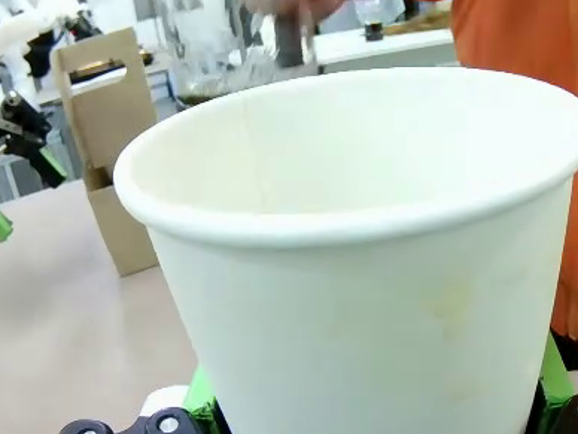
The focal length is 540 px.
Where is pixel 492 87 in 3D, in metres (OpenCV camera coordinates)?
(0.045, -0.029, 0.112)

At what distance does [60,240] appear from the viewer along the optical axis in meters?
0.627

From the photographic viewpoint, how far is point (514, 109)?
0.107 meters

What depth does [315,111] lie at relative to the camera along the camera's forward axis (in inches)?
5.30

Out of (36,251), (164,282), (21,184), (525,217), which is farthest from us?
(21,184)

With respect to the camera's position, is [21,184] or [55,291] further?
[21,184]

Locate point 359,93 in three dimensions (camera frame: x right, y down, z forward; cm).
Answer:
(1.7, -3.1, 13.3)

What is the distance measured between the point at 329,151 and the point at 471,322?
2.86 inches

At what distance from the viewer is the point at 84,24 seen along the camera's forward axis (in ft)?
6.615

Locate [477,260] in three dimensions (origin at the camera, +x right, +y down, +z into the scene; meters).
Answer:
(0.024, 0.006, 0.068)

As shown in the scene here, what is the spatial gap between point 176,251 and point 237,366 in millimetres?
22

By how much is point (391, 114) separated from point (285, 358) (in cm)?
7.5

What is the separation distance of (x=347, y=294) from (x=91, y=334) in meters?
0.415

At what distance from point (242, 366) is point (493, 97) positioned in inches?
3.06

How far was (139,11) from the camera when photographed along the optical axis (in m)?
5.297

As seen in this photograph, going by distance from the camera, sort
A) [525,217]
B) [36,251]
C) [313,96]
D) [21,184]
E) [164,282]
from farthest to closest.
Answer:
[21,184] → [36,251] → [164,282] → [313,96] → [525,217]

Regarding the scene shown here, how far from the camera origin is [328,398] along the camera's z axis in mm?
80

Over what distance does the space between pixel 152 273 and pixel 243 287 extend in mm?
459

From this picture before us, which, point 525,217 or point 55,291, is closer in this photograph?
point 525,217

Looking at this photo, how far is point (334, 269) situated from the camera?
2.62 inches

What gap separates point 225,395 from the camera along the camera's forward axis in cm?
9.5

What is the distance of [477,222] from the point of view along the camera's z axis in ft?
0.209

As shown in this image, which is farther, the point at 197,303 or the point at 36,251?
the point at 36,251
